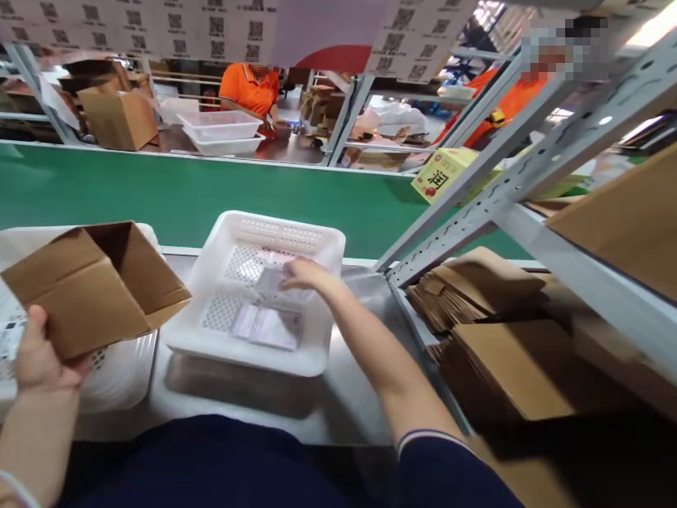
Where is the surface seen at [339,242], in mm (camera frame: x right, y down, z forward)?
(-4, -37, 642)

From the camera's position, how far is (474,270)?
0.798 meters

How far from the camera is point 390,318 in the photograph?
0.902m

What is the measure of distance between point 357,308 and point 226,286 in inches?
13.50

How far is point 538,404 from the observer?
0.594 m

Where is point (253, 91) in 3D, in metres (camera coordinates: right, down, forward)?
(-0.504, -1.339, 1.433)

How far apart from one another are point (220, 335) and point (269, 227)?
349mm

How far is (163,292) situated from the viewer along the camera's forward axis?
0.957 ft

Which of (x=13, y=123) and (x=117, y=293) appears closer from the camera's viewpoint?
(x=117, y=293)

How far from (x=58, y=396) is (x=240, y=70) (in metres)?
1.972

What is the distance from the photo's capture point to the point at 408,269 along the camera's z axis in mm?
900

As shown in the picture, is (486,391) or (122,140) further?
(122,140)

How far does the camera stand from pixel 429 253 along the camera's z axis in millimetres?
818

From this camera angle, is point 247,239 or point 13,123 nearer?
point 247,239

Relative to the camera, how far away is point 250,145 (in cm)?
135.5

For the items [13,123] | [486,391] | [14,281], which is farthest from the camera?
[13,123]

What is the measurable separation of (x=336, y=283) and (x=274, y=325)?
24.1 centimetres

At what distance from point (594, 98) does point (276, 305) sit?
0.707m

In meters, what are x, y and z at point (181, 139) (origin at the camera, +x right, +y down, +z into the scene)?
(-1.069, -1.061, 1.517)

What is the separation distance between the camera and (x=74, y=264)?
0.206 metres

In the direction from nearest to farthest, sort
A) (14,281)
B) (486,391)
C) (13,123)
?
(14,281) → (486,391) → (13,123)

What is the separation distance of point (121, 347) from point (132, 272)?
179mm

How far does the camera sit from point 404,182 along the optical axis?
1.554 meters
